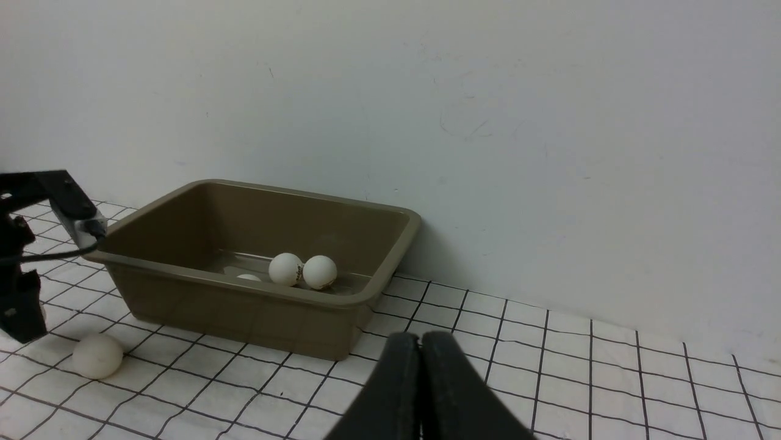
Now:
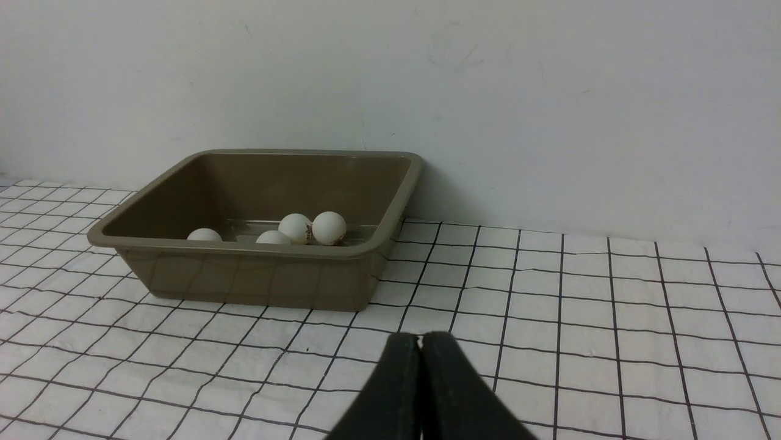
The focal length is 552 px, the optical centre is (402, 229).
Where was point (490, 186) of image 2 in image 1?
[483, 253]
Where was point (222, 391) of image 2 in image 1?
[190, 426]
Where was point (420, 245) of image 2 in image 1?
[407, 301]
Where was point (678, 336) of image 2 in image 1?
[651, 429]
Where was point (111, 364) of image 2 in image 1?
[80, 382]
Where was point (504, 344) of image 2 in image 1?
hidden
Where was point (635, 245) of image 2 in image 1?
[617, 331]
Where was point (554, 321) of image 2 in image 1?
[531, 398]
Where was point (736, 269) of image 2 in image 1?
[712, 368]
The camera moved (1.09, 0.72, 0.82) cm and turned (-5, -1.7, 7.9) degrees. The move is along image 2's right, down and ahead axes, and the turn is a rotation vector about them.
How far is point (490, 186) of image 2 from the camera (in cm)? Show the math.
Match in image 1: (483, 253)
Lens distortion: small
Without the rotation = (483, 253) rotated by (5, 1.7, -7.9) degrees = (499, 192)
Shift in x = 499 - 490 = 9 px, too small to triangulate
Depth ~ 64.5 cm
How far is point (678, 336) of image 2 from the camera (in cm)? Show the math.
Match in image 1: (651, 429)
Lens distortion: small
Without the rotation = (651, 429) rotated by (5, 1.7, -7.9) degrees = (686, 342)
Shift in x = 686 - 678 = 8 px, too small to triangulate
Depth ~ 47.7 cm
